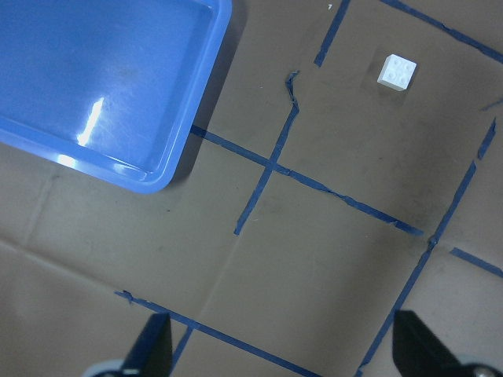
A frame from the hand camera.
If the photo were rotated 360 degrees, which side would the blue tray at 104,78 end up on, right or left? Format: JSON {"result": "left"}
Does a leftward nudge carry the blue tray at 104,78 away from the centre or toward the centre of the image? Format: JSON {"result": "away from the centre"}
